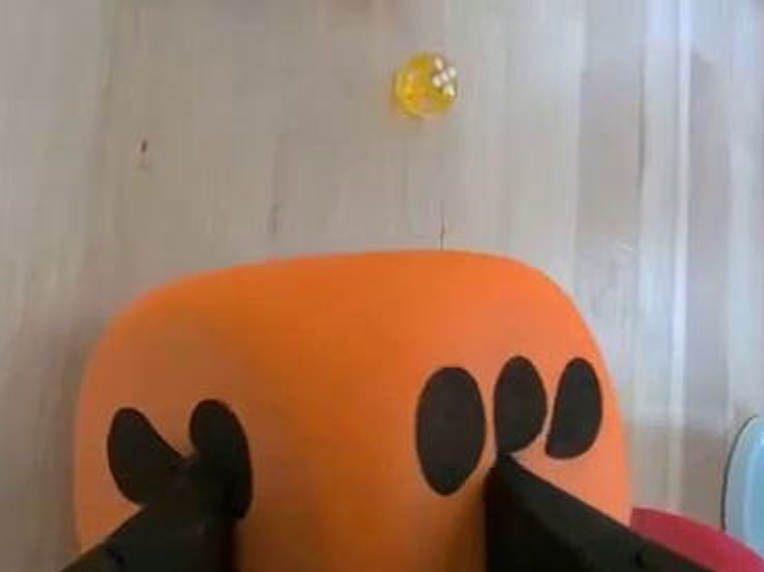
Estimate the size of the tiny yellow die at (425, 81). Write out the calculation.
Actual span ≈ 1.8 cm
Edge pixels: (425, 53), (425, 115)
Span in pixels = 115 - 53 = 62 px
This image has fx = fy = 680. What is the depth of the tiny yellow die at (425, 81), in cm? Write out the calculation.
Distance from the camera = focal length · actual span / span in pixels = 680 · 1.8 / 62 = 19.7 cm
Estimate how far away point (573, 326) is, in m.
0.113
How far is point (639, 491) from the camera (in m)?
0.284
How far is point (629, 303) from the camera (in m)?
0.285
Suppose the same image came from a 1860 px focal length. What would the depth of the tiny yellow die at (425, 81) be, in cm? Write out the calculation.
Distance from the camera = focal length · actual span / span in pixels = 1860 · 1.8 / 62 = 54.0 cm
